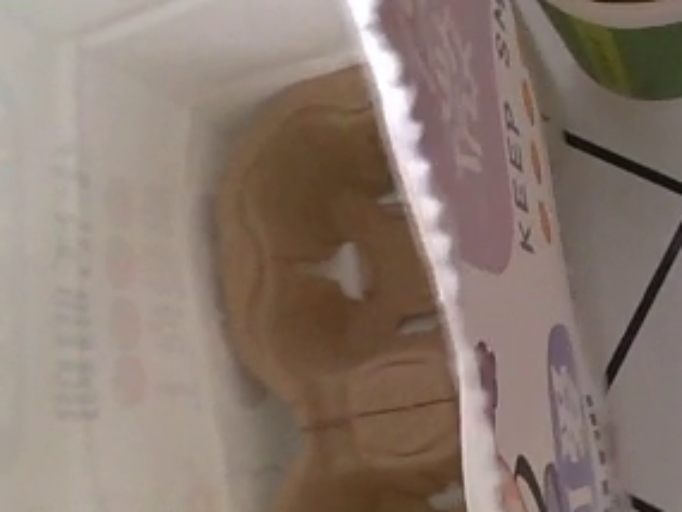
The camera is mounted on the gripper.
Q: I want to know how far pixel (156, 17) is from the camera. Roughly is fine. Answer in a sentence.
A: From the viewpoint of this photo, pixel (156, 17) is 10 inches away.
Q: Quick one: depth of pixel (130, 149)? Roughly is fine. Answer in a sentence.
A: The camera sees pixel (130, 149) at a depth of 11 inches.
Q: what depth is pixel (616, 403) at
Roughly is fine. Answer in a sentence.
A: The distance between the lens and pixel (616, 403) is 12 inches.
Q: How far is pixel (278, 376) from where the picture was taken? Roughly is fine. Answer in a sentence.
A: The camera sees pixel (278, 376) at a depth of 11 inches.
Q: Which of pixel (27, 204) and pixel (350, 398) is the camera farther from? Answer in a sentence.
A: Measured from the camera, the farther of pixel (27, 204) and pixel (350, 398) is pixel (350, 398).
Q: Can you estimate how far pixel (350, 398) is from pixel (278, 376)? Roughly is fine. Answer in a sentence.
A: Pixel (278, 376) and pixel (350, 398) sit about 1 inch from each other.
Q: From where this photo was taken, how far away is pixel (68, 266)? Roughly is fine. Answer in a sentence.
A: From the viewpoint of this photo, pixel (68, 266) is 10 inches away.
